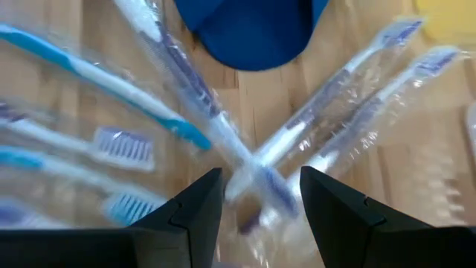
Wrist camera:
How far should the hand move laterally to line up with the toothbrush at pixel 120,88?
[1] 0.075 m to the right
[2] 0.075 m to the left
[2] 0.075 m to the left
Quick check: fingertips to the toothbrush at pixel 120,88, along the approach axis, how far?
0.031 m
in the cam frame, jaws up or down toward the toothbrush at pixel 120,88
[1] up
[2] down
[1] up
